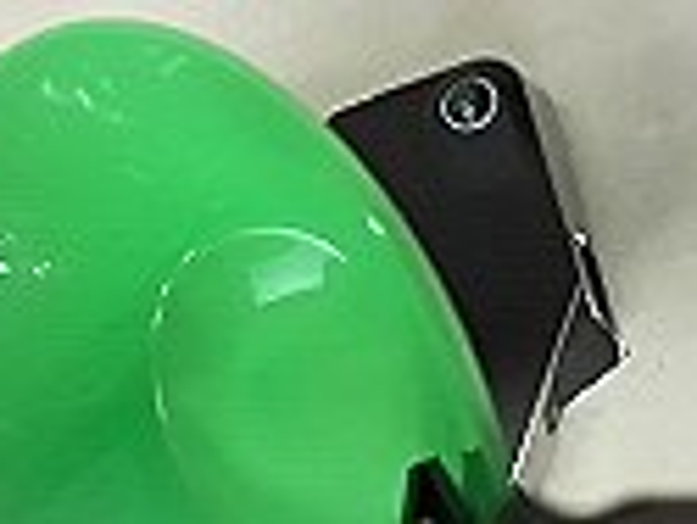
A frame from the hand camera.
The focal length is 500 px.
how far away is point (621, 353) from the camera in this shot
around 46.0 centimeters
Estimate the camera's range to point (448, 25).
around 80.2 centimeters
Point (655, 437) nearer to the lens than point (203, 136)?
no
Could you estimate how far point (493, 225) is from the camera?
around 44.6 centimeters
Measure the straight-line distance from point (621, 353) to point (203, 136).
around 43.7 centimeters
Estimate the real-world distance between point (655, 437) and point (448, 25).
around 67.9 centimeters
